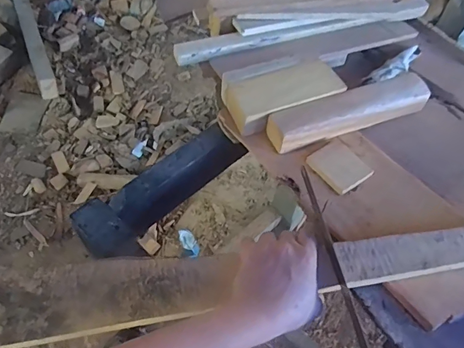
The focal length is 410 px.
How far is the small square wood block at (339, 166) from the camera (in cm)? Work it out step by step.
Opposite edges: (319, 148), (358, 185)
Actual size ≈ 6.8 cm
Size in pixels = √((358 − 319)² + (185 − 148)²) = 54 px
Distance = focal length × actual size ÷ size in pixels = 410 × 6.8 ÷ 54 = 51.6 cm
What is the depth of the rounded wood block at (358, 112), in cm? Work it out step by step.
Opposite edges: (267, 136), (428, 86)
Actual size ≈ 22.6 cm
Size in pixels = √((428 − 267)² + (136 − 86)²) = 169 px
Distance = focal length × actual size ÷ size in pixels = 410 × 22.6 ÷ 169 = 54.8 cm
